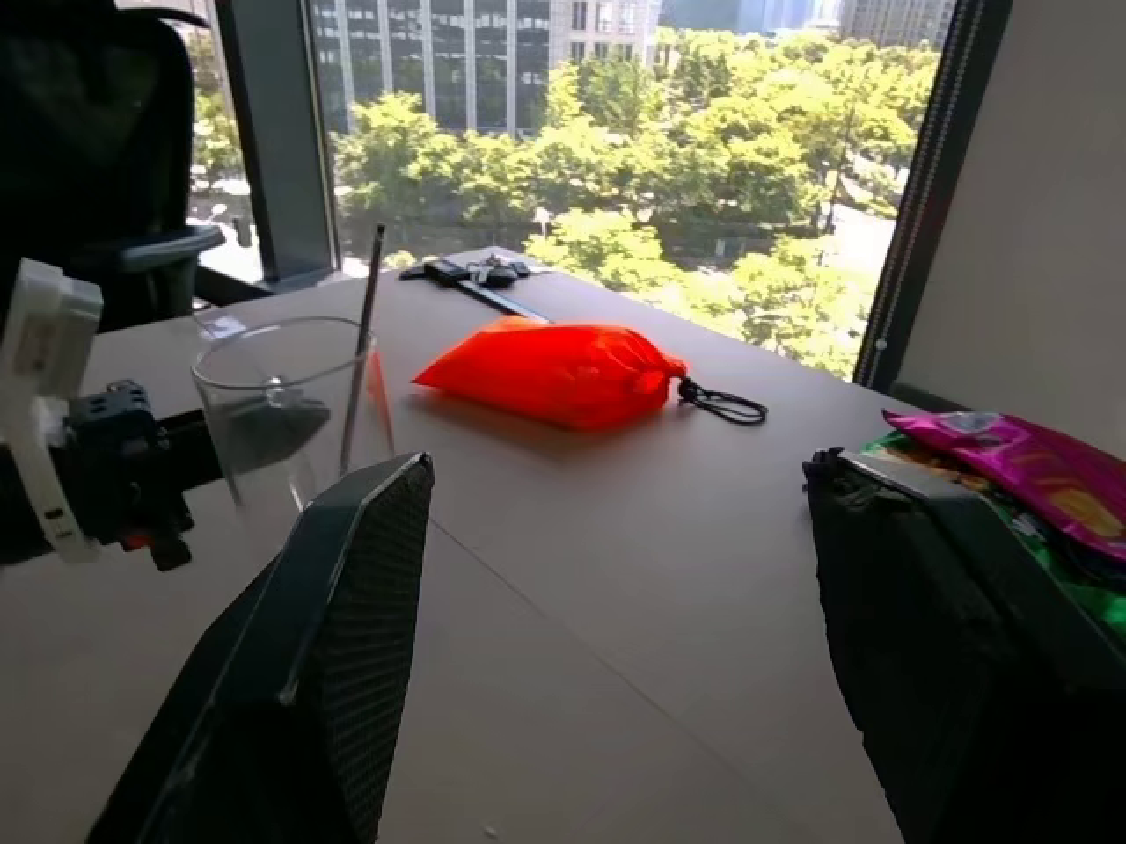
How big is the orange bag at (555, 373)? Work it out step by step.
Actual size ≈ 18.7 cm
Opposite edges: (433, 362), (670, 384)
Size in the image = √((670 - 433)² + (384 - 362)²) = 238 px
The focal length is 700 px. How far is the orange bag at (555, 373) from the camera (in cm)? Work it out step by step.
Distance from the camera = focal length · actual size / size in the image = 700 · 18.7 / 238 = 55.0 cm
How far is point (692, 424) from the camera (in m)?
0.551
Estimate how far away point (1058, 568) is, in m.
0.384
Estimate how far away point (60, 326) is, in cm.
23.5
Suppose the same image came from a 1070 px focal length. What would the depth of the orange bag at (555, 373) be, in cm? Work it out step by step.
Distance from the camera = focal length · actual size / size in the image = 1070 · 18.7 / 238 = 84.1 cm
